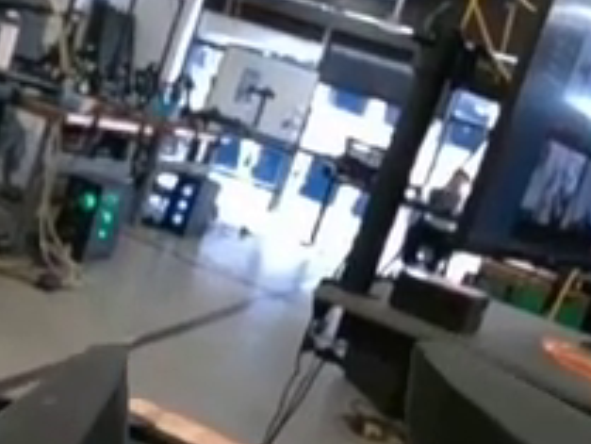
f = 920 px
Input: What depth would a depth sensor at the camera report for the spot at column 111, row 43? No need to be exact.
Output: 5.0 meters
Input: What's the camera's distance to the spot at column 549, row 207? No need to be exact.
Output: 1.4 meters
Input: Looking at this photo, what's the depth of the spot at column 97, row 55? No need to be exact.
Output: 5.0 meters
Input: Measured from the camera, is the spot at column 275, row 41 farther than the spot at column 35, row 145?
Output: Yep
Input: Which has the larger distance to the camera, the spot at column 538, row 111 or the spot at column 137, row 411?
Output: The spot at column 538, row 111
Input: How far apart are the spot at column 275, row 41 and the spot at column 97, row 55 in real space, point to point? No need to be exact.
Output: 1.1 meters
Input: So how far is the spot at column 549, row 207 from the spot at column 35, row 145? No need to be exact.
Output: 3.6 meters
